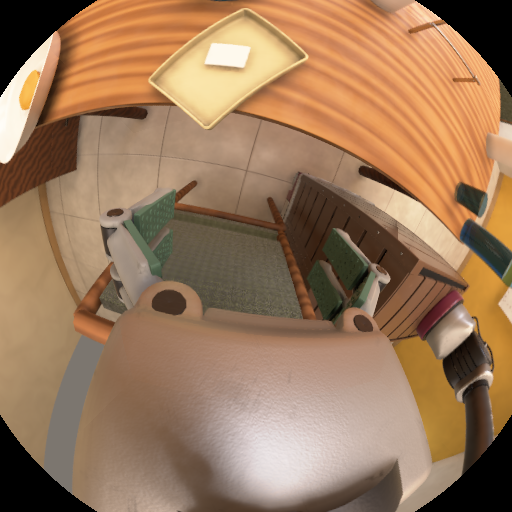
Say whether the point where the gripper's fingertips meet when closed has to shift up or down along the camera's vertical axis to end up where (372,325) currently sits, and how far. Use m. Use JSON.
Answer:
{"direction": "down", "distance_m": 0.035}

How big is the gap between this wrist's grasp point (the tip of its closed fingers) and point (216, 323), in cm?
9.6

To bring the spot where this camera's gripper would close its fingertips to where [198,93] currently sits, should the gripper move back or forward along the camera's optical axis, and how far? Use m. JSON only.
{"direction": "forward", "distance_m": 0.038}

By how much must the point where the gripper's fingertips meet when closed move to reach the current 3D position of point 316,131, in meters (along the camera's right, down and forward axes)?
(0.091, -0.167, 0.080)

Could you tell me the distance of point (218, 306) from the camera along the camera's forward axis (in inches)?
11.95

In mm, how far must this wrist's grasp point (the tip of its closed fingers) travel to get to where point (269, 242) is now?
427

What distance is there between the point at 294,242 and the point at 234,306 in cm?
49.5

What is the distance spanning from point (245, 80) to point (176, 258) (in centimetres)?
35.8

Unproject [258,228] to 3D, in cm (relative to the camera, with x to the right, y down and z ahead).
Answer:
(0.9, -9.6, 62.8)

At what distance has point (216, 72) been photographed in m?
0.150

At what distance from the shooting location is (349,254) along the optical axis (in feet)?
0.335

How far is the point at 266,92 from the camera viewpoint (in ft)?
0.575

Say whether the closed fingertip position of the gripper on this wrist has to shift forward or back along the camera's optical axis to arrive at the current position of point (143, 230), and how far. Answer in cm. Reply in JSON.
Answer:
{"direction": "back", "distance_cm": 5.5}

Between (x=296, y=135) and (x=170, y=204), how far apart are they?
3.162 feet

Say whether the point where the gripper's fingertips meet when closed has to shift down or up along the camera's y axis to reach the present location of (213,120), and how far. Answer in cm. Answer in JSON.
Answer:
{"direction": "up", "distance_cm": 17.0}

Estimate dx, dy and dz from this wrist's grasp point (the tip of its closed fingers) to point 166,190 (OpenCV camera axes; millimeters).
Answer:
(-50, -27, -33)

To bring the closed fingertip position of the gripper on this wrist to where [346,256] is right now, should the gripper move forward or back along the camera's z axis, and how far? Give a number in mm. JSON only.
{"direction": "back", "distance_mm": 24}

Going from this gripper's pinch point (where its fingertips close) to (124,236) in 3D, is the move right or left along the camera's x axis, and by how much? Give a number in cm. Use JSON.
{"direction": "left", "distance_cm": 4.3}

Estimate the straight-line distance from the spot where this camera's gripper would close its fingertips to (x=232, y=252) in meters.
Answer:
0.329

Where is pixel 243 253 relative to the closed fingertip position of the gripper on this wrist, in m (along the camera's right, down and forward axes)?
(-0.028, 0.006, 0.334)
